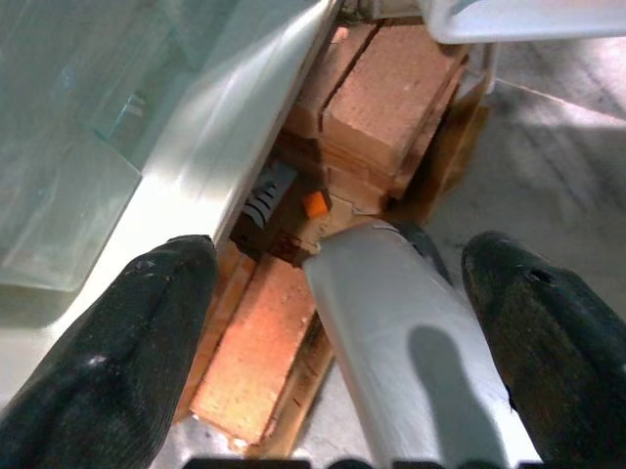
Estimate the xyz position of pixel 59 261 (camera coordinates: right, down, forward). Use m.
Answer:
(-0.189, 0.021, 0.295)

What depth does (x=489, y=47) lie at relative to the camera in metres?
0.54

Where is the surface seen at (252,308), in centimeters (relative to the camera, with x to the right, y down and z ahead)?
(-7.6, 9.1, 48.6)

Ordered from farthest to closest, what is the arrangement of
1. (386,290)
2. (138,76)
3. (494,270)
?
(138,76), (386,290), (494,270)

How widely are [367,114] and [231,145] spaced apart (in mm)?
146

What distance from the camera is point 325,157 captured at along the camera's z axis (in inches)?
19.49

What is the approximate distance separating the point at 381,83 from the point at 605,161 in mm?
390

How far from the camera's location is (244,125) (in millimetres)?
343

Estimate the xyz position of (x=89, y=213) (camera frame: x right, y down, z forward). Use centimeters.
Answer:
(-17.2, -1.5, 30.4)

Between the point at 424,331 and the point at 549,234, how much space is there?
0.48 metres

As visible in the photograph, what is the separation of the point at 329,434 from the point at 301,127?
38.7cm

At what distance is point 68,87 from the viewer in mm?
256

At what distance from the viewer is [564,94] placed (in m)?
0.60

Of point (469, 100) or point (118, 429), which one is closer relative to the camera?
point (118, 429)

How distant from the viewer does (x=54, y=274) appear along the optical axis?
294mm

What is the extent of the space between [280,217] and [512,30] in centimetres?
36.1

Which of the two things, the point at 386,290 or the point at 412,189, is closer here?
the point at 386,290

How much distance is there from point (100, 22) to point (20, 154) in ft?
0.33

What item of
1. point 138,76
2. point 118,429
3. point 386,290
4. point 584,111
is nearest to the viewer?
point 118,429

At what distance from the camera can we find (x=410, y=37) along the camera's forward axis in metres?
0.41

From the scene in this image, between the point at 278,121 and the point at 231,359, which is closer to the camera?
the point at 278,121

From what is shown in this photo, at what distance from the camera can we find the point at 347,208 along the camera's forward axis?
55.8 cm

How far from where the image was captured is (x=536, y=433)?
74 millimetres
